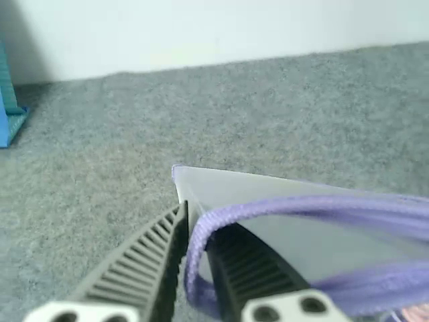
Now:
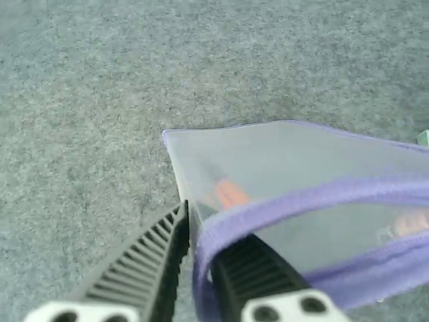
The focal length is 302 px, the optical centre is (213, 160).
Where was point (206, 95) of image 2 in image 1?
[235, 161]
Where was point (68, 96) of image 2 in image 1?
[119, 157]
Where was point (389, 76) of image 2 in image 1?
[399, 152]
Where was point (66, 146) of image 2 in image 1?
[109, 195]
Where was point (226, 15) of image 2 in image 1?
[253, 106]
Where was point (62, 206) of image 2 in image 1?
[96, 244]
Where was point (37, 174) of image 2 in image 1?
[80, 216]
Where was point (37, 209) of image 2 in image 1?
[74, 246]
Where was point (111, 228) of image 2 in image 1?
hidden
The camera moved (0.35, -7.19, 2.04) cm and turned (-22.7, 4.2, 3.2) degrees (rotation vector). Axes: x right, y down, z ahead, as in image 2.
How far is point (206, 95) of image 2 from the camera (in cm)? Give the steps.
In image 1: (235, 161)
Lens distortion: small
With the camera's turn undone = (235, 161) rotated by (22.7, -4.2, -3.2) degrees = (210, 34)
Parallax in y = 34 - 95 = -61 px
Pixels from centre = 34 - 160 = -126 px
Depth = (focal length × move down - pixels from centre × move ahead) / parallax = (302 × (-7.19) - (-126) × 2.04) / (-61) = (-2171.38 - (-257.04)) / (-61) = -1914.34 / (-61) = 31.4 cm
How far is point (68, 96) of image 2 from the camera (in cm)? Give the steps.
In image 1: (119, 157)
Lens distortion: small
With the camera's turn undone = (119, 157) rotated by (22.7, -4.2, -3.2) degrees = (81, 35)
Parallax in y = 35 - 96 = -61 px
Pixels from centre = 35 - 160 = -125 px
Depth = (focal length × move down - pixels from centre × move ahead) / parallax = (302 × (-7.19) - (-125) × 2.04) / (-61) = (-2171.38 - (-255)) / (-61) = -1916.38 / (-61) = 31.4 cm
